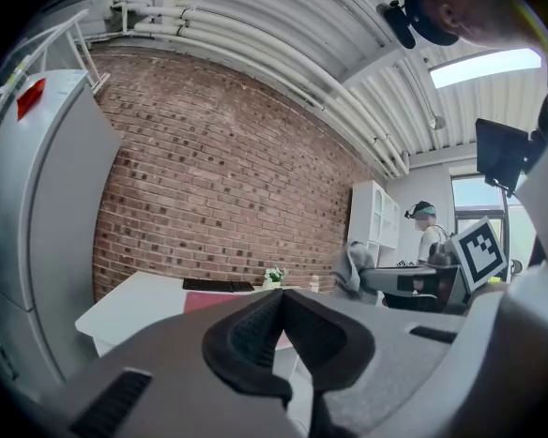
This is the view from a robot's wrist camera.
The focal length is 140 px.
1. Compared with point (169, 235), is point (331, 200) closer to the camera? Reply YES or NO.
NO
2. Which of these is closer to the viewer: point (212, 101) or point (162, 144)? Reply in plain English.
Closer: point (162, 144)
3. If I'm looking through this camera, how far away is point (380, 218)? Reply in plain English.
I'd estimate 138.0 cm.
4. Say how far point (169, 235) is from point (162, 144). Reply in plain English.
About 59.8 cm apart.
